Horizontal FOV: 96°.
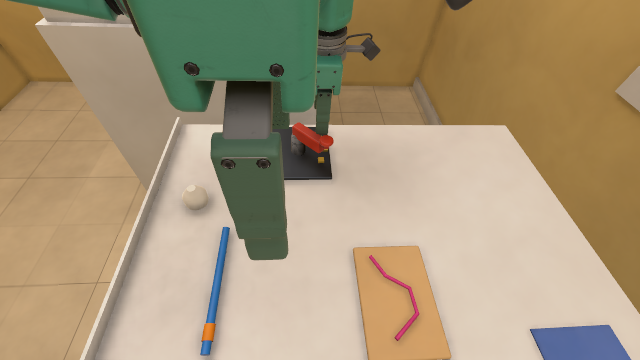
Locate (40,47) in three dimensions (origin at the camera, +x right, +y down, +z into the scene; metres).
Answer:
(-1.909, -0.905, 1.974)

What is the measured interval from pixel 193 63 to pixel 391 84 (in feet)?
8.11

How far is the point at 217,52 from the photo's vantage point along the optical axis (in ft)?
0.26

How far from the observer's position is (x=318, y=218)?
1.654ft

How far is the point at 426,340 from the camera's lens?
383 mm

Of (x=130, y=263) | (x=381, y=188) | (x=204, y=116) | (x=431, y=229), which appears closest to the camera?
(x=130, y=263)

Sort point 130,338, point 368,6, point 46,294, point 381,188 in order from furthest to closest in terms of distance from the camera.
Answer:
1. point 368,6
2. point 46,294
3. point 381,188
4. point 130,338

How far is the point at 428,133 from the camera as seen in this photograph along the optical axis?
0.67 meters

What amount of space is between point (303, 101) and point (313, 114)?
3.085 ft

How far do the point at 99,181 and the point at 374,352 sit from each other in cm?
180.2

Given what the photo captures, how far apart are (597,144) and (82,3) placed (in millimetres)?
1315

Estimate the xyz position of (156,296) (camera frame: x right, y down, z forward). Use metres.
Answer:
(-0.231, 0.165, 0.408)

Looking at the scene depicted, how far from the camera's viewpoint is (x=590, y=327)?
0.41 metres

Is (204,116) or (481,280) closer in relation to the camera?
(481,280)

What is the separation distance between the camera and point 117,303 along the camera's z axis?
400 millimetres

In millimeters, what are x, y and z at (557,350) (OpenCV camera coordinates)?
(319, 229, 388)

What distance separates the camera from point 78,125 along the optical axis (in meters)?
1.88

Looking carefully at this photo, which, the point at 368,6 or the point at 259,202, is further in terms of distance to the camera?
the point at 368,6

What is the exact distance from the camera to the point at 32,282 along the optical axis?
1247 millimetres

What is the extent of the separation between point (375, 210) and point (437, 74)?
1.82 meters

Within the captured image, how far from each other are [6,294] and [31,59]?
171.7 centimetres

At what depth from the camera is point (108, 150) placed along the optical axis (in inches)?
69.18

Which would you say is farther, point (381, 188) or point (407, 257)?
point (381, 188)
